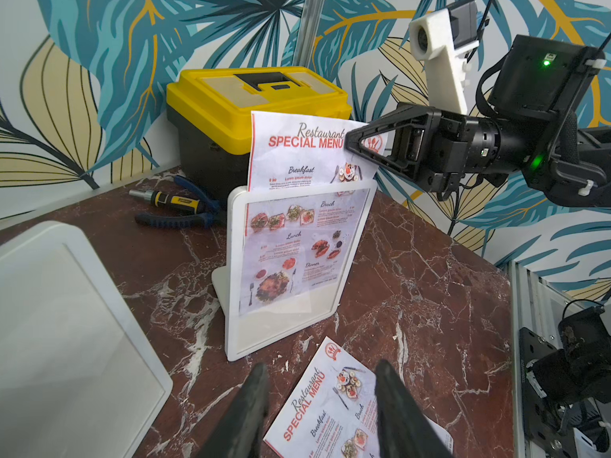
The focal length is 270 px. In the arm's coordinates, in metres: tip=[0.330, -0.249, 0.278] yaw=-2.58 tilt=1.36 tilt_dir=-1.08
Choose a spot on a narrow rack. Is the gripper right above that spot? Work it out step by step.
Narrow rack: at (283, 332)
Going straight down, the gripper lands: below the image
Error right in the image ≈ 0.024 m
Error up in the image ≈ 0.147 m
Image right, in the arm's axes = (cos(yaw), sin(yaw)) = (cos(-2.58), sin(-2.58)) = (-0.846, -0.533)
Image up, in the arm's axes = (-sin(yaw), cos(yaw)) = (0.533, -0.846)
Move = error right · image right + error up · image up = 0.024 · (-0.846, -0.533) + 0.147 · (0.533, -0.846) = (0.058, -0.137) m
Goal = tip + move = (0.330, -0.249) + (0.058, -0.137) = (0.388, -0.386) m
Distance to move = √(0.058² + (-0.137)²) = 0.149 m
Lined up (within 0.02 m)? 0.149 ≥ 0.02, so no
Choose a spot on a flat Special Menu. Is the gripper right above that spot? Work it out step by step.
Flat Special Menu: at (336, 419)
Going straight down, the gripper lands: below the image
Error right in the image ≈ 0.103 m
Error up in the image ≈ 0.063 m
Image right, in the arm's axes = (cos(yaw), sin(yaw)) = (cos(-2.58), sin(-2.58)) = (-0.846, -0.533)
Image up, in the arm's axes = (-sin(yaw), cos(yaw)) = (0.533, -0.846)
Move = error right · image right + error up · image up = 0.103 · (-0.846, -0.533) + 0.063 · (0.533, -0.846) = (-0.054, -0.108) m
Goal = tip + move = (0.330, -0.249) + (-0.054, -0.108) = (0.276, -0.357) m
Distance to move = √((-0.054)² + (-0.108)²) = 0.121 m
Lined up (within 0.02 m)? 0.121 ≥ 0.02, so no
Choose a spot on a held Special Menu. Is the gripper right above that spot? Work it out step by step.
Held Special Menu: at (303, 155)
Going straight down, the gripper lands: below the image
Error right in the image ≈ -0.012 m
Error up in the image ≈ 0.173 m
Image right, in the arm's axes = (cos(yaw), sin(yaw)) = (cos(-2.58), sin(-2.58)) = (-0.846, -0.533)
Image up, in the arm's axes = (-sin(yaw), cos(yaw)) = (0.533, -0.846)
Move = error right · image right + error up · image up = -0.012 · (-0.846, -0.533) + 0.173 · (0.533, -0.846) = (0.102, -0.140) m
Goal = tip + move = (0.330, -0.249) + (0.102, -0.140) = (0.432, -0.389) m
Distance to move = √(0.102² + (-0.140)²) = 0.173 m
Lined up (within 0.02 m)? 0.173 ≥ 0.02, so no
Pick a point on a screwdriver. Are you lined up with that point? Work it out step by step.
Screwdriver: at (171, 200)
Going straight down, the gripper lands: below the image
Error right in the image ≈ -0.188 m
Error up in the image ≈ 0.318 m
Image right, in the arm's axes = (cos(yaw), sin(yaw)) = (cos(-2.58), sin(-2.58)) = (-0.846, -0.533)
Image up, in the arm's axes = (-sin(yaw), cos(yaw)) = (0.533, -0.846)
Move = error right · image right + error up · image up = -0.188 · (-0.846, -0.533) + 0.318 · (0.533, -0.846) = (0.329, -0.169) m
Goal = tip + move = (0.330, -0.249) + (0.329, -0.169) = (0.659, -0.418) m
Distance to move = √(0.329² + (-0.169)²) = 0.370 m
Lined up (within 0.02 m)? 0.370 ≥ 0.02, so no
